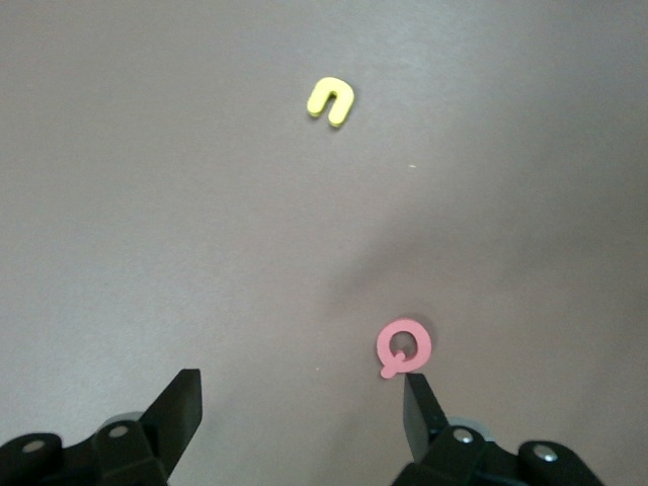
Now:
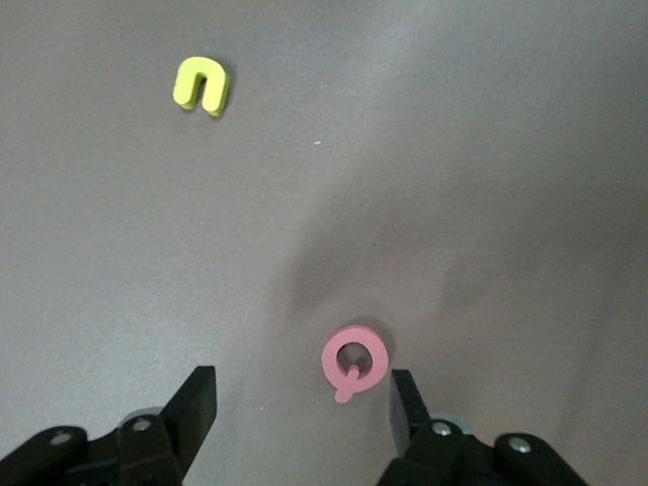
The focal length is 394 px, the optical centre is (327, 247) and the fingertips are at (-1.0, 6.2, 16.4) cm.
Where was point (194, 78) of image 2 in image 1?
[328, 94]
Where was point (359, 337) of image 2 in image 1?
[411, 328]
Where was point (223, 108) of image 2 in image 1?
[343, 123]
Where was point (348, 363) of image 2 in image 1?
[396, 348]
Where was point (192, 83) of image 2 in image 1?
[325, 98]
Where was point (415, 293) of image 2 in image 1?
[463, 301]
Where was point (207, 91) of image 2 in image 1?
[334, 106]
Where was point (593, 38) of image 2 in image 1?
out of view
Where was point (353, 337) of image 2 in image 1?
[406, 327]
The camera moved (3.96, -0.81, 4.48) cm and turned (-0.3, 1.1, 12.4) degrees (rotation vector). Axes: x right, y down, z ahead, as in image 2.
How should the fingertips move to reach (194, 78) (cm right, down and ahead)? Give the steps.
Match in image 1: (328, 94)
Lens distortion: small
With the camera's turn undone = (328, 94) rotated by (0.3, -1.1, -12.4) degrees = (287, 96)
Parallax in x = 287 - 194 = 93 px
Pixels from centre = 287 - 327 = -40 px
Depth = (focal length * move right - pixels from centre * move ahead) / parallax = (394 * 3.96 - (-40) * 4.48) / 93 = (1560.24 - (-179.2)) / 93 = 1739.44 / 93 = 18.7 cm
Right of the camera = (x - centre x) * depth / focal length = (194 - 327) * 18.7 / 394 = -6.3 cm
Down from the camera = (y - centre y) * depth / focal length = (78 - 247) * 18.7 / 394 = -8.0 cm
From the fingertips = (right, down, depth) - fingertips = (-6.3, -8.0, 18.7) - (-1.0, 6.2, 16.4) = (-5.3, -14.2, 2.3) cm
Between the fingers? no
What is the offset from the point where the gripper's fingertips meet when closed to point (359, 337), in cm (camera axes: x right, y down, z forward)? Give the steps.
Match in image 1: (411, 328)
Lens distortion: small
With the camera's turn undone = (411, 328) rotated by (0.3, -1.1, -12.4) degrees = (418, 307)
Parallax in x = 418 - 359 = 59 px
Pixels from centre = 418 - 327 = 91 px
Depth = (focal length * move right - pixels from centre * move ahead) / parallax = (394 * 3.96 - 91 * 4.48) / 59 = (1560.24 - 407.68) / 59 = 1152.56 / 59 = 19.5 cm
Right of the camera = (x - centre x) * depth / focal length = (359 - 327) * 19.5 / 394 = 1.6 cm
Down from the camera = (y - centre y) * depth / focal length = (337 - 247) * 19.5 / 394 = 4.5 cm
From the fingertips = (right, down, depth) - fingertips = (1.6, 4.5, 19.5) - (-1.0, 6.2, 16.4) = (2.6, -1.7, 3.1) cm
Between the fingers? no
